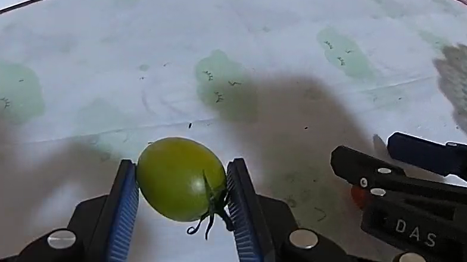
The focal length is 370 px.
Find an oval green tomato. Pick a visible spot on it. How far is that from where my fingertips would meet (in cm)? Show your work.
Where the fingertips would meet: pixel (180, 172), depth ≈ 13.1 cm
Oval green tomato: pixel (177, 171), depth ≈ 10.9 cm
Forward = object depth − fingertip depth = 10.9 − 13.1 = -2.2 cm
Right of the fingertips ≈ -0.1 cm
Down from the fingertips ≈ -0.6 cm
Distance = √(forward² + right² + down²) = √((-2.2)² + (-0.1)² + (-0.6)²) = 2.3 cm
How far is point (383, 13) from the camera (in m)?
0.369
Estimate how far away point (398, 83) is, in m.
0.282
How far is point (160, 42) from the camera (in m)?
0.295
